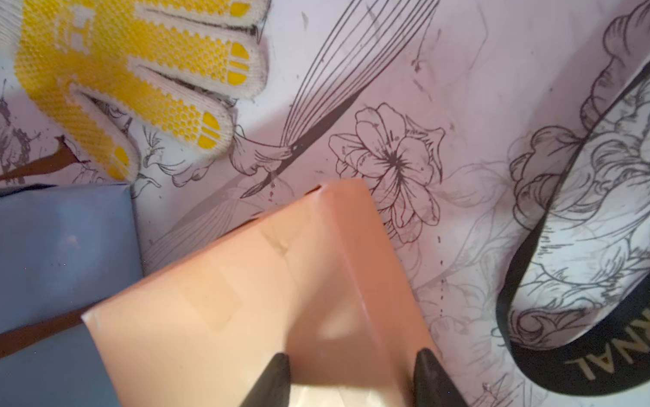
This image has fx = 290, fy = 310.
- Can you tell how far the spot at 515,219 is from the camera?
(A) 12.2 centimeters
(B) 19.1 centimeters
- (A) 12.2 centimeters
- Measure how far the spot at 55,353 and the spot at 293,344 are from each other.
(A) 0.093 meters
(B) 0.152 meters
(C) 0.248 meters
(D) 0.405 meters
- (B) 0.152 meters
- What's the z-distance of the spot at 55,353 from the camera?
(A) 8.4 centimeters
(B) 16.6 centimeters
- (B) 16.6 centimeters
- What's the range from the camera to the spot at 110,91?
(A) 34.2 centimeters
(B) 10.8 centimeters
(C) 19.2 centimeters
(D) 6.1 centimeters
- (C) 19.2 centimeters
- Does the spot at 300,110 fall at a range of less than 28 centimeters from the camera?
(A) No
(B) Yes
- (B) Yes
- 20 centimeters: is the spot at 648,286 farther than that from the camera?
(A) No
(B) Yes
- (A) No
